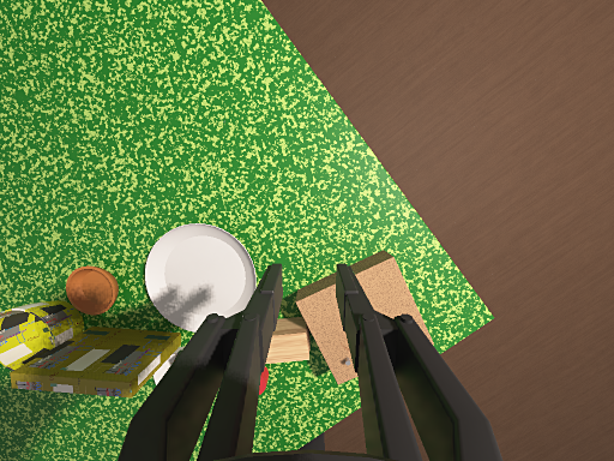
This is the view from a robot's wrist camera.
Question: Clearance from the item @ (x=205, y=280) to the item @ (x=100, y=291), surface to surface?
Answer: 5 cm

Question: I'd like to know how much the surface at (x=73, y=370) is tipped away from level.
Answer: 90°

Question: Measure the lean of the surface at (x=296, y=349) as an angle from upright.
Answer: 90°

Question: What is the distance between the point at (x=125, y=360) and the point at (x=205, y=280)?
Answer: 15 cm

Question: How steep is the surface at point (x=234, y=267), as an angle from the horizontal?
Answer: 0°

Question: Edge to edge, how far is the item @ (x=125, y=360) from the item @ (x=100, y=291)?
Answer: 3 cm

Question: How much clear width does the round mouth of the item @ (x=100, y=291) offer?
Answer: 8 cm

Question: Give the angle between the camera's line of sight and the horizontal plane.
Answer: 83°

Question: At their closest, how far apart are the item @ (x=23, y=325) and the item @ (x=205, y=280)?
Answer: 14 cm

